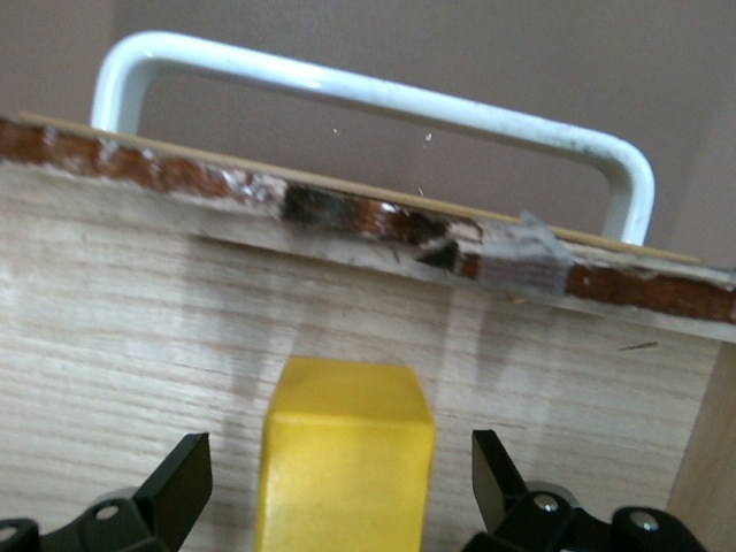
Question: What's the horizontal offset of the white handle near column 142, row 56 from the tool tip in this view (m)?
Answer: left 0.052 meters

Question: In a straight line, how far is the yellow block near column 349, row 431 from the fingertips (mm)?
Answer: approx. 45 millimeters

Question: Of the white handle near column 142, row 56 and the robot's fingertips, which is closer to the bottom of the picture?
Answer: the robot's fingertips

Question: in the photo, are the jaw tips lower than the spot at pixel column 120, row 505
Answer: no

